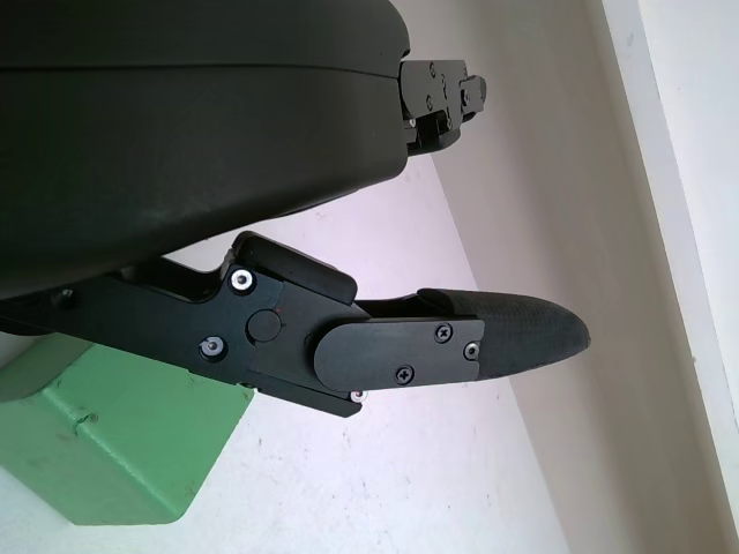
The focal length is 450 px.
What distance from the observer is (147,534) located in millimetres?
136

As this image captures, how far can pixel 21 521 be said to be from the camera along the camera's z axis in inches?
4.35

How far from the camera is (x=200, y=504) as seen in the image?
0.154 meters
